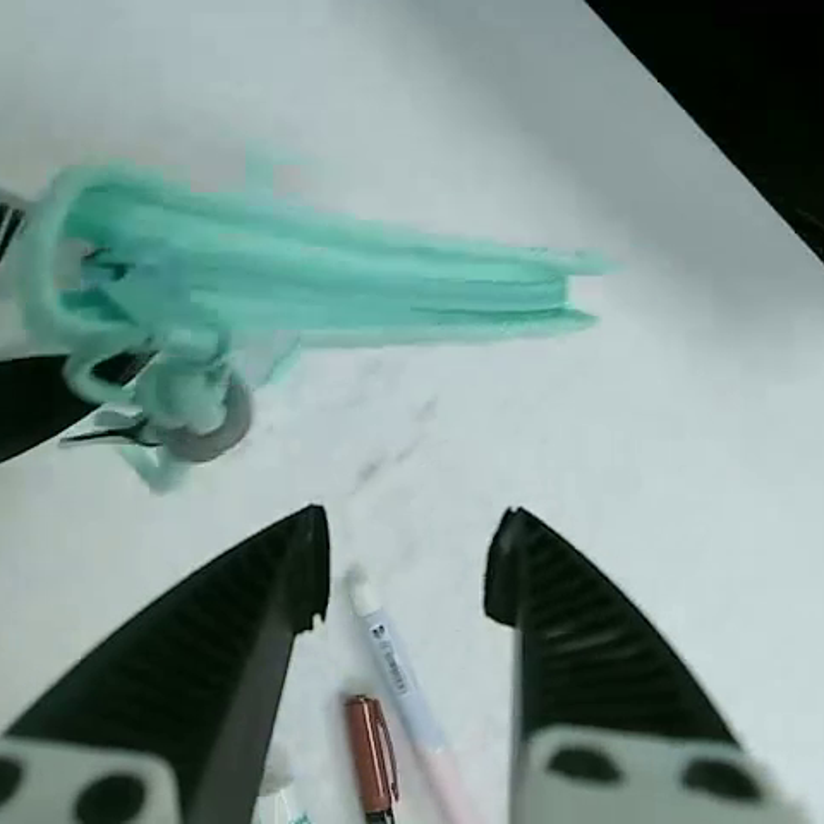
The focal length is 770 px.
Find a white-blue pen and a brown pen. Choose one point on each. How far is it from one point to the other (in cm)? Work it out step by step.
White-blue pen: pixel (390, 660), depth ≈ 34.5 cm
Brown pen: pixel (371, 747), depth ≈ 32.6 cm
Offset across the image ≈ 3.2 cm
Depth offset = 34.5 - 32.6 = 1.9 cm
Total distance = √(offset across the image² + depth offset²) = √(3.2² + 1.9²) = 3.7 cm
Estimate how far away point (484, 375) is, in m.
0.397
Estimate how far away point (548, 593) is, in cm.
10.9
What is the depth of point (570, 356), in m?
0.416
